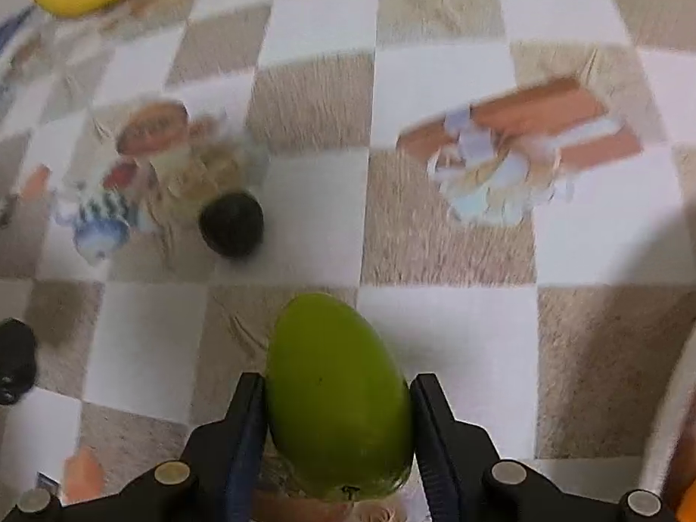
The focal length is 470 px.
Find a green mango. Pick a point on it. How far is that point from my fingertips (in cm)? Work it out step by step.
Where the fingertips would meet: at (337, 395), depth ≈ 12.9 cm
Green mango: at (340, 402), depth ≈ 9.9 cm
Ahead = object depth - fingertip depth = 9.9 - 12.9 = -3.0 cm
Right of the fingertips ≈ 0.0 cm
Down from the fingertips ≈ -0.7 cm
Straight-line distance = √(ahead² + right² + down²) = √((-3.0)² + 0.0² + (-0.7)²) = 3.1 cm
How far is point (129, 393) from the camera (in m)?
0.19
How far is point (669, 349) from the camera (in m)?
0.13
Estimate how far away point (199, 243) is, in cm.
20.6
